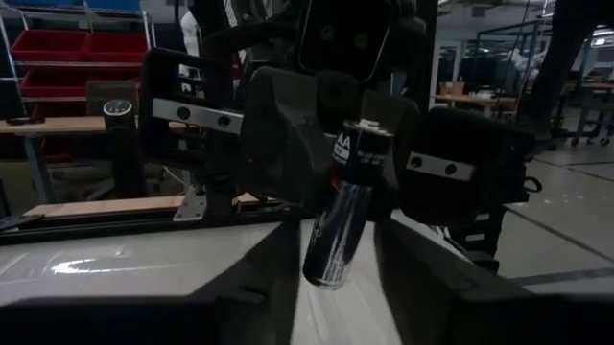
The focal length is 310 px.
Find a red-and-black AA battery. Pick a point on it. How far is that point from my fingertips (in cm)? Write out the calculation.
Where the fingertips would meet: at (337, 229), depth ≈ 11.0 cm
Red-and-black AA battery: at (363, 142), depth ≈ 8.5 cm
Forward = object depth - fingertip depth = 8.5 - 11.0 = -2.5 cm
Right of the fingertips ≈ 0.5 cm
Down from the fingertips ≈ -2.8 cm
Total distance = √(forward² + right² + down²) = √((-2.5)² + 0.5² + (-2.8)²) = 3.8 cm
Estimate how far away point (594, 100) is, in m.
4.279
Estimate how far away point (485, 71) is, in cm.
467.2
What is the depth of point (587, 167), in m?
4.031
